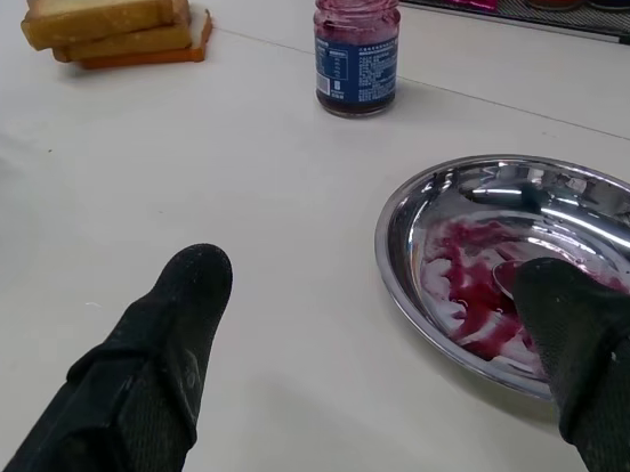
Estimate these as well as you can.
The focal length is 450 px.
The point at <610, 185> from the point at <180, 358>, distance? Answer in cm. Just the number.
22.7

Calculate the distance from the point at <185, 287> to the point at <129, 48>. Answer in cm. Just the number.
37.8

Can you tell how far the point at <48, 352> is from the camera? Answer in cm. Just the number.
18.9

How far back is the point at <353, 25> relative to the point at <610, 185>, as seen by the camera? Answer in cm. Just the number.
6.1

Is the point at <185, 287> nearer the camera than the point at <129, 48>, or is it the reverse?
point at <185, 287>

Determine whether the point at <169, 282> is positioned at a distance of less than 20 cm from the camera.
Yes.

